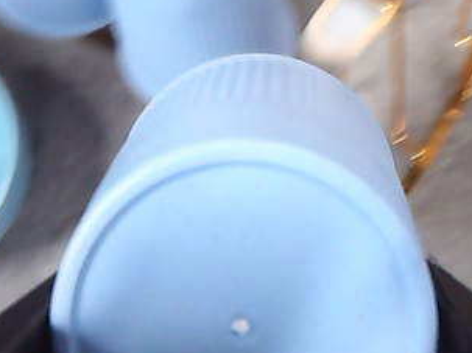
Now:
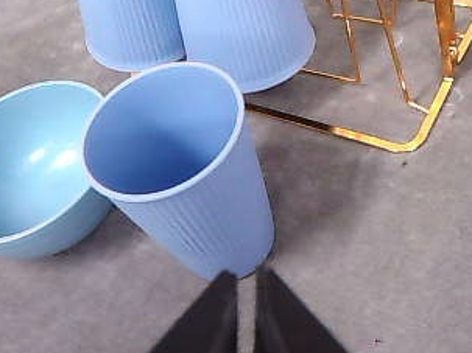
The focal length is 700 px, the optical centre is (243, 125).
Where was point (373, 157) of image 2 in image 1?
hidden
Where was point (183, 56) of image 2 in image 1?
[111, 26]
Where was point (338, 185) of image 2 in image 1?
hidden
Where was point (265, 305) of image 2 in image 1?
on the gripper
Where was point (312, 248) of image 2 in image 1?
hidden
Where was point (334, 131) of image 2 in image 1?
hidden
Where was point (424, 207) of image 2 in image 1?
hidden
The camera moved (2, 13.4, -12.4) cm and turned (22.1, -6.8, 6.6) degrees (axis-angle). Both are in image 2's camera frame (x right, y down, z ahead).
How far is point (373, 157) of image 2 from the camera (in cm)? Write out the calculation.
Same point in image 1: hidden, so can't triangulate
Depth: about 41.3 cm
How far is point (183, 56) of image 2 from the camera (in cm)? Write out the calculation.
Same point in image 1: (111, 26)
Lens distortion: small
With the camera's turn undone = (111, 26) rotated by (-22.1, 6.8, -6.6) degrees = (200, 311)
Shift in y = 311 - 56 = 255 px
Pixels from centre = 311 - 125 = 186 px
Depth = (focal length * move down - pixels from centre * move ahead) / shift = (700 * 13.4 - 186 * (-12.4)) / 255 = (9380 - (-2306.4)) / 255 = 11686.4 / 255 = 45.8 cm
